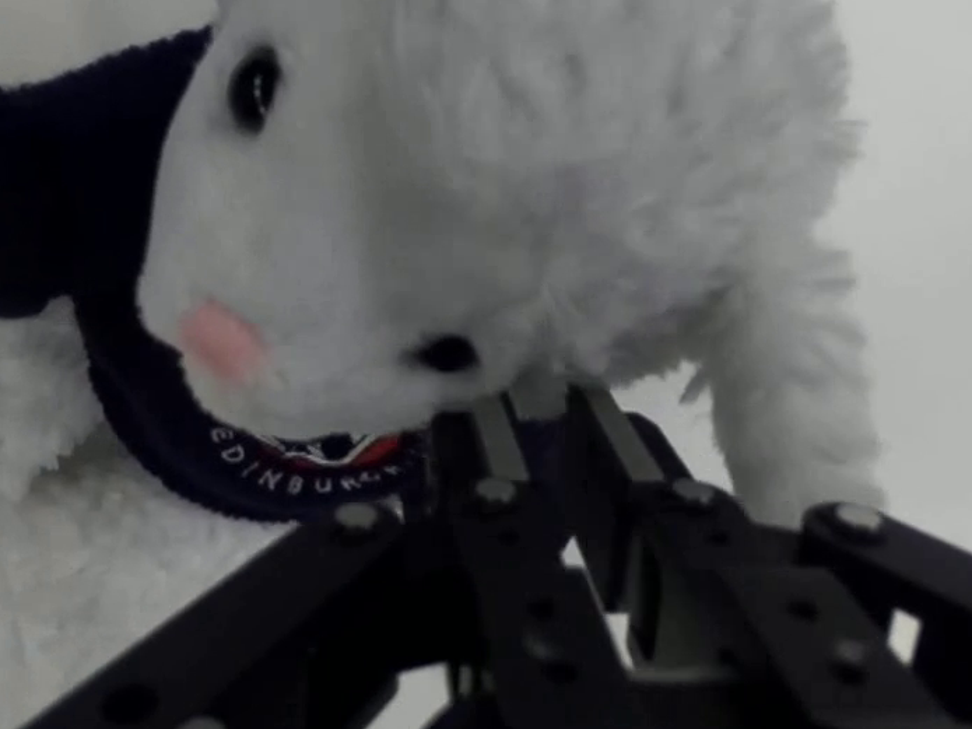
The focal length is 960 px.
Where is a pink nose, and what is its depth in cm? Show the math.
Location: (224, 346)
Endpoints: (185, 317), (258, 368)
Span in the image = √((258 - 185)² + (368 - 317)²) = 89 px
Real span ≈ 1.4 cm
Distance from the camera = focal length × real span / span in the image = 960 × 1.4 / 89 = 15.1 cm
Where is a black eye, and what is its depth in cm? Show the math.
Location: (255, 77)
Endpoints: (239, 128), (264, 46)
Span in the image = √((264 - 239)² + (128 - 46)²) = 86 px
Real span ≈ 1.2 cm
Distance from the camera = focal length × real span / span in the image = 960 × 1.2 / 86 = 13.4 cm
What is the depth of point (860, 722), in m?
0.079
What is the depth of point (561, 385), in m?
0.160
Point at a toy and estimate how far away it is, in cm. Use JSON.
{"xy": [230, 189], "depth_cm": 14.2}
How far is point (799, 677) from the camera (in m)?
0.085
